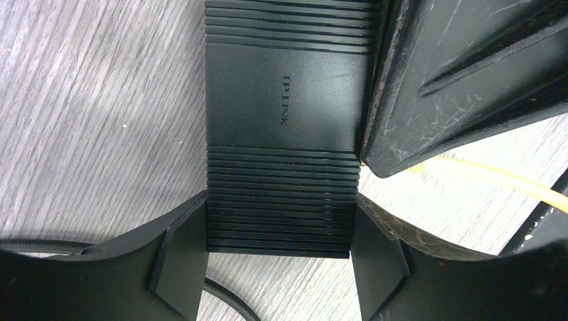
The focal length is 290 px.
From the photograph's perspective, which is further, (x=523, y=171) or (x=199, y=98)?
(x=523, y=171)

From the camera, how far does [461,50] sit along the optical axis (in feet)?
0.29

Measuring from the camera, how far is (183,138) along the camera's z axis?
0.463 ft

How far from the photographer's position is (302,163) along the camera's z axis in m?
0.12

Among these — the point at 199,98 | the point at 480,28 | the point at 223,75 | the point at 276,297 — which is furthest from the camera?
the point at 276,297

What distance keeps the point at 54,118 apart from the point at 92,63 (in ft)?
0.10

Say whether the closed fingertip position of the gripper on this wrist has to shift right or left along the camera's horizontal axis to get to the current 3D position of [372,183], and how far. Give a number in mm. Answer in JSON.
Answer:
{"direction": "right", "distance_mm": 55}

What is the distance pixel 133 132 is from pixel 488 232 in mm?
231

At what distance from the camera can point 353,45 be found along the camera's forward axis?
10.7 centimetres

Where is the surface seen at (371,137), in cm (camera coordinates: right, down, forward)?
(3.3, -0.9, 10.8)

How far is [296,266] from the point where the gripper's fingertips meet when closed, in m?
0.05

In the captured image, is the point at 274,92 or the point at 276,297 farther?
the point at 276,297

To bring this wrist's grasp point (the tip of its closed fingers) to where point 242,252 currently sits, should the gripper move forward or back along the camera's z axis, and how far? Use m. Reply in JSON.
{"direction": "back", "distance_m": 0.020}

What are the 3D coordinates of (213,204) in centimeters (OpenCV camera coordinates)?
(-3.0, 1.9, 12.4)

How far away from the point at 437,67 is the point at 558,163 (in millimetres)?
173

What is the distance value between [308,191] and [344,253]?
0.114 ft

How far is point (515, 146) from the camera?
182 mm

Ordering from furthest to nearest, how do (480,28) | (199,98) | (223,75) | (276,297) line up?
(276,297), (199,98), (223,75), (480,28)

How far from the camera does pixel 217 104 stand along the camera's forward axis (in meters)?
0.11

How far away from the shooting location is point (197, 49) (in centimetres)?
13.1

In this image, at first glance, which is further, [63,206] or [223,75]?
[63,206]

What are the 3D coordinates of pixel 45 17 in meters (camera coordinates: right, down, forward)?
(-0.097, -0.059, 0.117)

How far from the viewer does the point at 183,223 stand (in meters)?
0.10

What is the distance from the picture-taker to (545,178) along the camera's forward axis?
0.20m

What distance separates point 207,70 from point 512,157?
0.19 m

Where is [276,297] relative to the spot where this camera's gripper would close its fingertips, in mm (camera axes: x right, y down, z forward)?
(-1, 66, 29)

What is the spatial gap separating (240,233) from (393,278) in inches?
2.67
